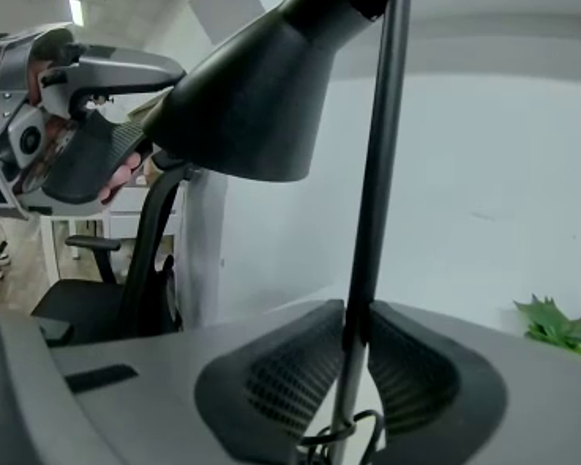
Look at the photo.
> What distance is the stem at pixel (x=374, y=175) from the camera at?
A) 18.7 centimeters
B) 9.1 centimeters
B) 9.1 centimeters
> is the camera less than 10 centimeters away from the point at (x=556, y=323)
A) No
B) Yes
A) No
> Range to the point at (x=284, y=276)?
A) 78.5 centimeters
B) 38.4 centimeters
A) 78.5 centimeters
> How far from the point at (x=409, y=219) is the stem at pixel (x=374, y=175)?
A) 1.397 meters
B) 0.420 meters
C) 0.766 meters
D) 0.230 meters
B) 0.420 meters
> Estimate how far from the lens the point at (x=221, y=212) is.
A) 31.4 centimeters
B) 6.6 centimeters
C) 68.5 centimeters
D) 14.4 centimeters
C) 68.5 centimeters
